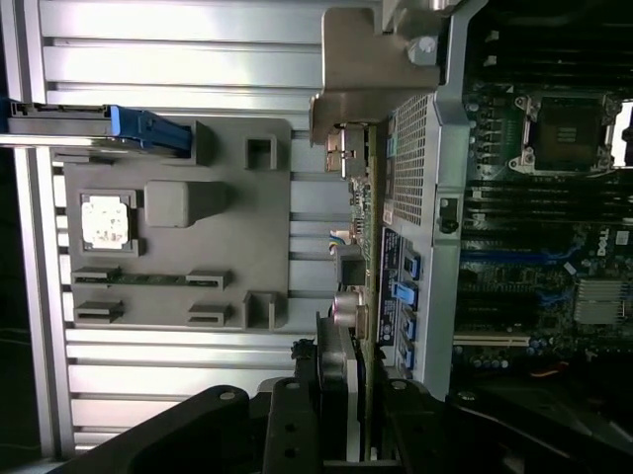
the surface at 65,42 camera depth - 36.4 cm
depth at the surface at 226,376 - 41.5 cm
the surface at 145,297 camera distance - 39.5 cm
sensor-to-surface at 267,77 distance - 36.6 cm
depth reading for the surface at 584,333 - 38.9 cm
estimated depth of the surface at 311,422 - 8.6 cm
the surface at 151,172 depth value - 37.5 cm
